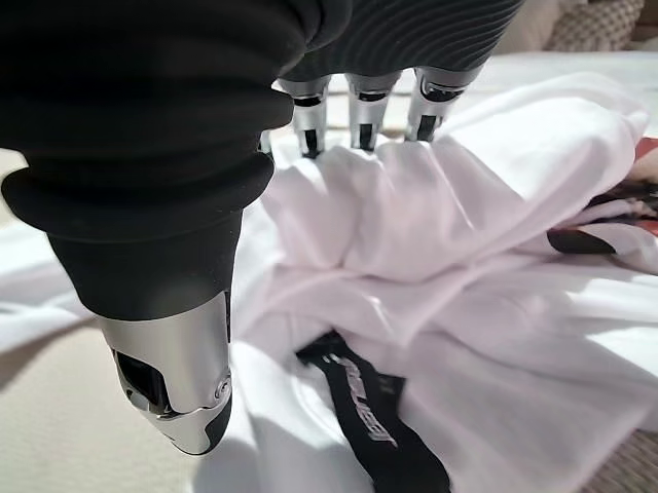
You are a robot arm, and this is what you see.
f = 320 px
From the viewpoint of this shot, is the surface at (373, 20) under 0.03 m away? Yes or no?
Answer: no
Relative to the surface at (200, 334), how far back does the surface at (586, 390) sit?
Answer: ~0.037 m
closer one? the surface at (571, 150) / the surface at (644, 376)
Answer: the surface at (644, 376)
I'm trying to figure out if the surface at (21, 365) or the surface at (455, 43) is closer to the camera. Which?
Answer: the surface at (455, 43)
